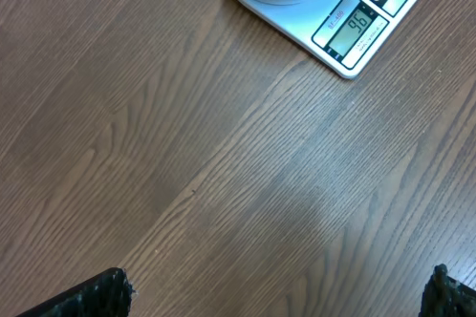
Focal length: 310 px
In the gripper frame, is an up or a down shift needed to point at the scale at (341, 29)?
Up.
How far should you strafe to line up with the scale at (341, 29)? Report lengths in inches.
Right: 2.6 inches.
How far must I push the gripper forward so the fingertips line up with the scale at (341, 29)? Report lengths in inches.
11.5 inches.
